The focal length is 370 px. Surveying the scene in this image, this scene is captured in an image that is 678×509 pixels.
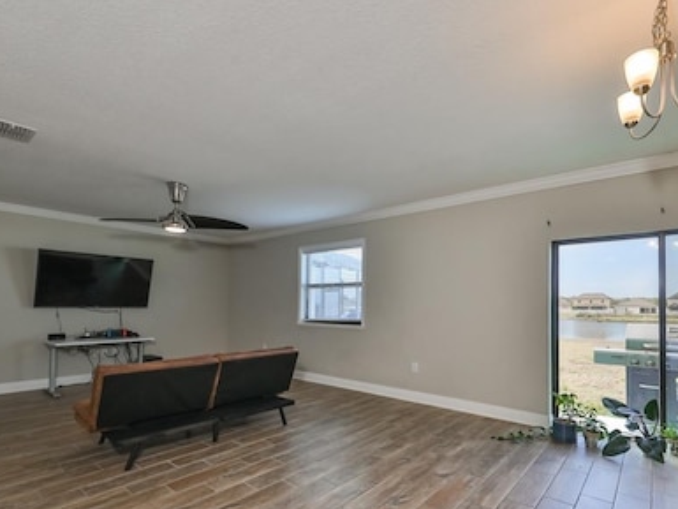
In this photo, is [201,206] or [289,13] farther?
[201,206]

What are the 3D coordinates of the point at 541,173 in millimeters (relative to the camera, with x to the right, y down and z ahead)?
(2152, -816, 3811)

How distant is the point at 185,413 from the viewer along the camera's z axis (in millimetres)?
3439

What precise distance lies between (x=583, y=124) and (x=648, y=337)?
7.04 ft

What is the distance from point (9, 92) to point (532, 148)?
387 cm

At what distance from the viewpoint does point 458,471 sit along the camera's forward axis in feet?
8.94

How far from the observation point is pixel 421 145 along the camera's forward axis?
3.29m

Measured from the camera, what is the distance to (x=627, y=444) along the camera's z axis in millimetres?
2861

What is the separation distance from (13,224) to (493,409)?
22.8 feet

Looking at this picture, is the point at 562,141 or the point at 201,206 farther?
the point at 201,206

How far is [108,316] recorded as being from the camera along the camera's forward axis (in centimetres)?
650

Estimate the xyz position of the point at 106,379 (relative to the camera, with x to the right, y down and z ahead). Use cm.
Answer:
(-171, 97, 291)

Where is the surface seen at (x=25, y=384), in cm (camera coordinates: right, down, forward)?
(-441, 192, 564)

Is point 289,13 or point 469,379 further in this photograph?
point 469,379

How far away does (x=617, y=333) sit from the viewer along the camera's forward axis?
11.3 ft

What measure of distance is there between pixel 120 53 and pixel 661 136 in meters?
3.89

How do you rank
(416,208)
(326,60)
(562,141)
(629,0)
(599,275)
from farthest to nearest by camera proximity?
(416,208) → (599,275) → (562,141) → (326,60) → (629,0)

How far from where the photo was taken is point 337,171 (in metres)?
3.97

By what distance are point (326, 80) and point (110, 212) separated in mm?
4919

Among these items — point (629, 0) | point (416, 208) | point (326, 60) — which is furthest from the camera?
point (416, 208)

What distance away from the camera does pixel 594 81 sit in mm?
2267

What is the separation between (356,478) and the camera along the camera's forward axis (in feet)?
8.80

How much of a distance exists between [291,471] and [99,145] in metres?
3.21
